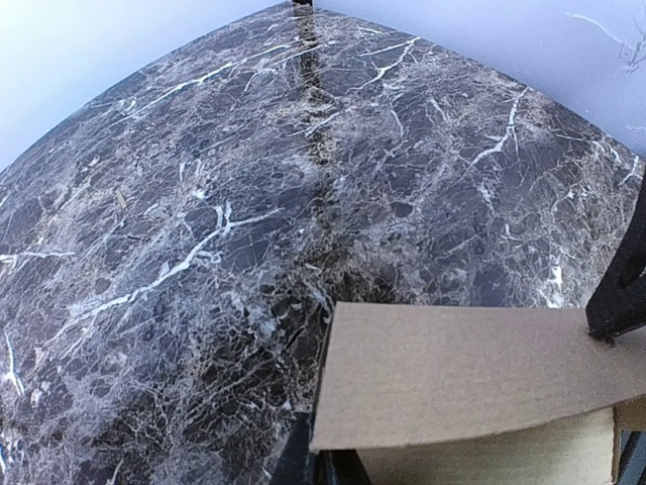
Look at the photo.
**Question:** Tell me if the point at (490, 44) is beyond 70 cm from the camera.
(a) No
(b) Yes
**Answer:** (a) No

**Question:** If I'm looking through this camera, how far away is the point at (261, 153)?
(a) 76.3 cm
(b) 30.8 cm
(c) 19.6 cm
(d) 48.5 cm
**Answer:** (b) 30.8 cm

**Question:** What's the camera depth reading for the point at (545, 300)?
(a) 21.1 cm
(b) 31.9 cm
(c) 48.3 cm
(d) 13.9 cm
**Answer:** (a) 21.1 cm

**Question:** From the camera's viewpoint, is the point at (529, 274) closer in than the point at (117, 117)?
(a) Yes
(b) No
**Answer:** (a) Yes

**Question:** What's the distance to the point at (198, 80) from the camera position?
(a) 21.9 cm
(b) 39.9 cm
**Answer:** (b) 39.9 cm

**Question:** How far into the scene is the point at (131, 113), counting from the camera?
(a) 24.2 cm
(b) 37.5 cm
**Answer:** (b) 37.5 cm

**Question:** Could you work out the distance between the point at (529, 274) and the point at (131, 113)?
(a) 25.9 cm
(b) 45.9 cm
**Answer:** (b) 45.9 cm

